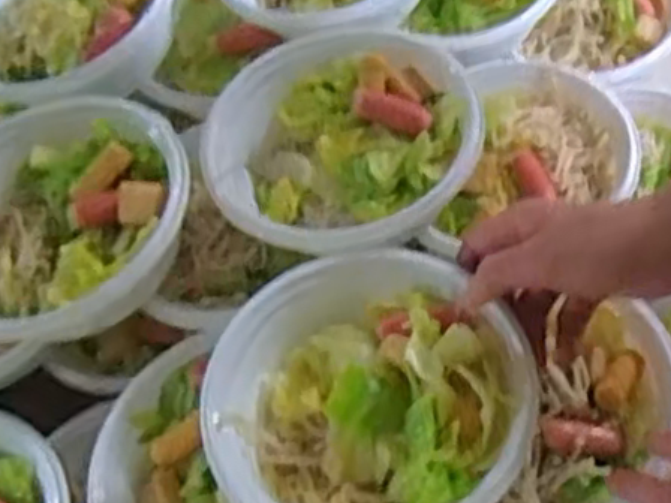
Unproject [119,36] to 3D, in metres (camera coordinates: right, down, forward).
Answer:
(-0.141, -0.144, 0.689)

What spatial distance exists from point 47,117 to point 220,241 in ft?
0.449

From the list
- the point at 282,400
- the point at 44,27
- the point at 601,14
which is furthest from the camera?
the point at 601,14

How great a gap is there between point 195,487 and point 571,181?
0.301 m

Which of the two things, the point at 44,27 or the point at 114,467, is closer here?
the point at 114,467

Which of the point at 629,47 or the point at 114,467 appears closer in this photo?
the point at 114,467

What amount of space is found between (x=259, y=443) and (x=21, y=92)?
0.966ft

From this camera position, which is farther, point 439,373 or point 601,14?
point 601,14

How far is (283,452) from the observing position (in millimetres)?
537

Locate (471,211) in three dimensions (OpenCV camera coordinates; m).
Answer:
(0.090, -0.026, 0.649)

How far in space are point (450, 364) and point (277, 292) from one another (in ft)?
0.352

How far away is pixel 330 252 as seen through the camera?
56.8 centimetres

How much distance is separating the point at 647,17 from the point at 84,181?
1.494 ft

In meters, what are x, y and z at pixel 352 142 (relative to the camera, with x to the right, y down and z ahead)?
(0.012, -0.068, 0.618)

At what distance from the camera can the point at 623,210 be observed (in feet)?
1.566

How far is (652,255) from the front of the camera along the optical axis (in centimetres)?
47.0

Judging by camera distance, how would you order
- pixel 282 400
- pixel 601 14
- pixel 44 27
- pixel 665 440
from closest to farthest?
pixel 665 440, pixel 282 400, pixel 44 27, pixel 601 14

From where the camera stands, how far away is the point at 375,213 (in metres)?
0.593

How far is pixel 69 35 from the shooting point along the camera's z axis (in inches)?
27.90

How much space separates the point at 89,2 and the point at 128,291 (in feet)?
0.747

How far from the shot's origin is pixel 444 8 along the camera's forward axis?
2.469ft

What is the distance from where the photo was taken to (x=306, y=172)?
2.035 feet

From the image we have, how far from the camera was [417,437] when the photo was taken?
0.513 m
